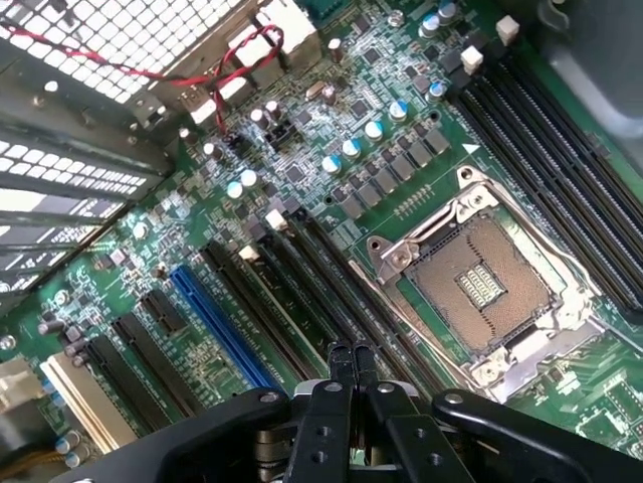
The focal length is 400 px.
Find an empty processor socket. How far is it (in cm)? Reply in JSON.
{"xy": [481, 285], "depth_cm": 19.3}
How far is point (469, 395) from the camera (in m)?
0.106
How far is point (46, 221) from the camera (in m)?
0.167
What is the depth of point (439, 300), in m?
0.194
